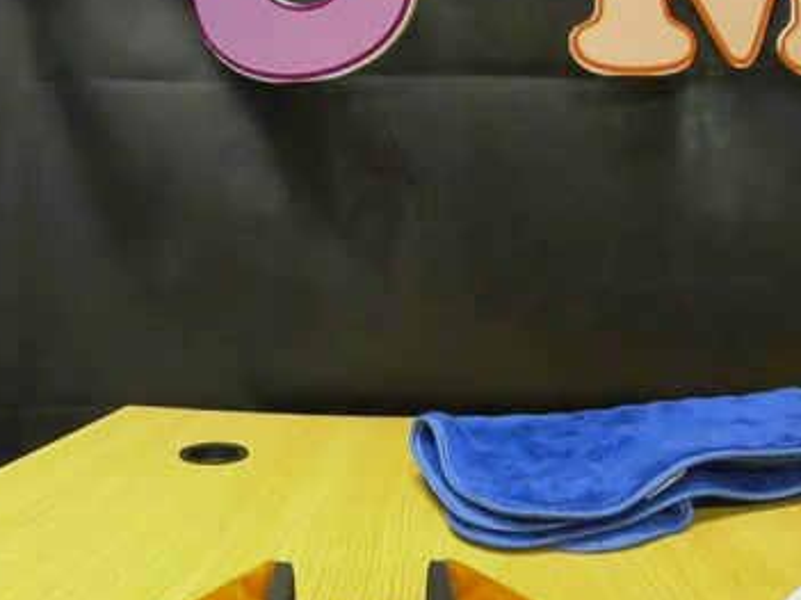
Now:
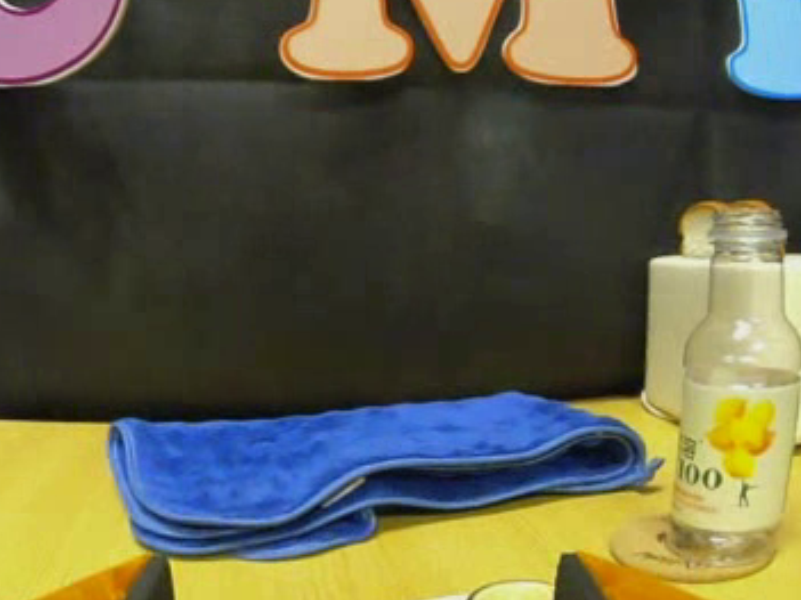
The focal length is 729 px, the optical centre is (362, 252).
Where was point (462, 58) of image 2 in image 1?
[741, 53]
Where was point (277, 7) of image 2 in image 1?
[562, 3]
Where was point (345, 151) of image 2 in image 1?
[630, 146]
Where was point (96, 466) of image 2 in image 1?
[395, 460]
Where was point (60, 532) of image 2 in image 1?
[375, 526]
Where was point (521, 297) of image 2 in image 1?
[799, 294]
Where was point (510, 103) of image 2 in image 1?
[783, 99]
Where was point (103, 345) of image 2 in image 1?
[388, 339]
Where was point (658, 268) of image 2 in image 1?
out of view
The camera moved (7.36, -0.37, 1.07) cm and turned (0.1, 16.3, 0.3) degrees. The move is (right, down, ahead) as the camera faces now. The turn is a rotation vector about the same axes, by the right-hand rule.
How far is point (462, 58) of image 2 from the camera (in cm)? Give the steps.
In image 1: (741, 53)
Lens distortion: too large to triangulate
Depth by eye ≈ 62.3 cm
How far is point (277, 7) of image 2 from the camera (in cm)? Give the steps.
In image 1: (562, 3)
Lens distortion: too large to triangulate
Depth by eye ≈ 60.1 cm
